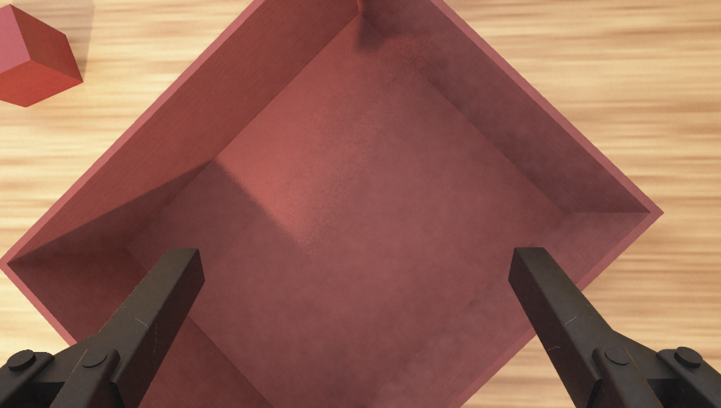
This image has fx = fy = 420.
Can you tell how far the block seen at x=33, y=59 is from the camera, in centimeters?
approximately 20.6 centimeters

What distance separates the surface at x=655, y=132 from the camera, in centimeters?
approximately 21.8 centimeters

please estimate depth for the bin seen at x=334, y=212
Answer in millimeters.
approximately 225 millimeters

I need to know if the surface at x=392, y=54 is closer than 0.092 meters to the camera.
no

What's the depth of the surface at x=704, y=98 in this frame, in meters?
approximately 0.217 meters

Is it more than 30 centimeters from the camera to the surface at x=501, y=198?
no

